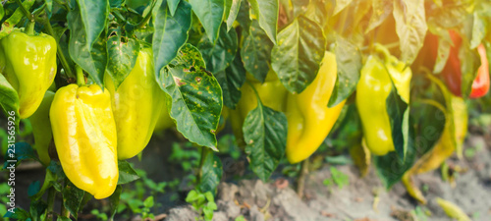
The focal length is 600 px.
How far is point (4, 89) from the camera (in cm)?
51.2
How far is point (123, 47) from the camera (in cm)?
55.0
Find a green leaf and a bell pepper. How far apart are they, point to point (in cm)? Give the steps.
Green leaf: at (192, 96), depth ≈ 58.4 cm
Bell pepper: at (85, 138), depth ≈ 55.0 cm
Offset in the image plane ≈ 10.3 cm
Depth offset = 58.4 - 55.0 = 3.4 cm
Distance = sqrt(offset in the image plane^2 + depth offset^2) = sqrt(10.3^2 + 3.4^2) = 10.8 cm
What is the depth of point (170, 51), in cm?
53.5
